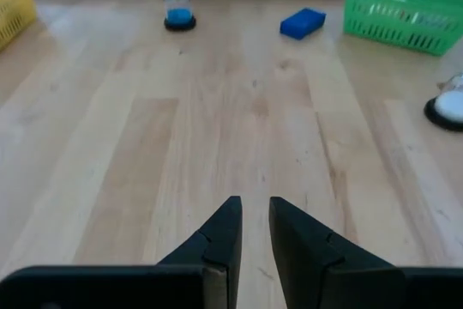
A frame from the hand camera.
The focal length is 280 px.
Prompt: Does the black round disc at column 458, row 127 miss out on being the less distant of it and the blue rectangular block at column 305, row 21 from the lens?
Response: no

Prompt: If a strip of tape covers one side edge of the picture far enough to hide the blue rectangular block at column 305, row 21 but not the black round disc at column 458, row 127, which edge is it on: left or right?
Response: left

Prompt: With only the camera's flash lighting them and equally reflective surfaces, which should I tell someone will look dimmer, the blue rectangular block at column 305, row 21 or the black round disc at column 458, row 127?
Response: the blue rectangular block

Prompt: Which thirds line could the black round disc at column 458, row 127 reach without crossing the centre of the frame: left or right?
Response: right

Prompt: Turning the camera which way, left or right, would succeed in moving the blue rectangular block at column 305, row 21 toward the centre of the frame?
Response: right

